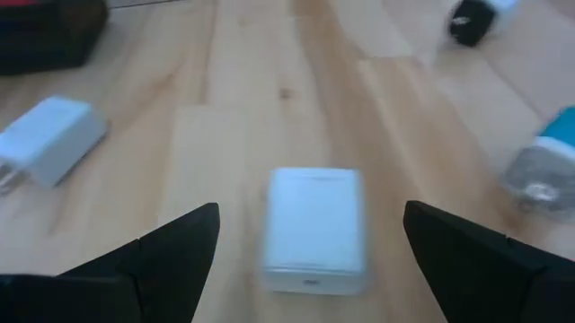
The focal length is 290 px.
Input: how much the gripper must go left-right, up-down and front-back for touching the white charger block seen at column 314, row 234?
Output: left 0.0 inches, down 0.2 inches, back 0.3 inches
